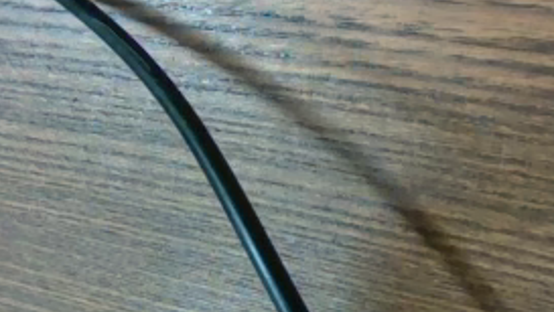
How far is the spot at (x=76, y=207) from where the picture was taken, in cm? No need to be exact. I'd say 13 centimetres.
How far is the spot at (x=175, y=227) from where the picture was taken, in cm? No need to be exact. I'd say 12 centimetres.
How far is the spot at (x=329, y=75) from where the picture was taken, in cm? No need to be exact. I'd say 10 centimetres.
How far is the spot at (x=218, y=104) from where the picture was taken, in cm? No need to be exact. I'd say 11 centimetres.
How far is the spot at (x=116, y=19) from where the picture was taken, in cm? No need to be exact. I'd say 12 centimetres.
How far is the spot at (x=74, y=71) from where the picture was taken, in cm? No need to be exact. I'd say 12 centimetres.
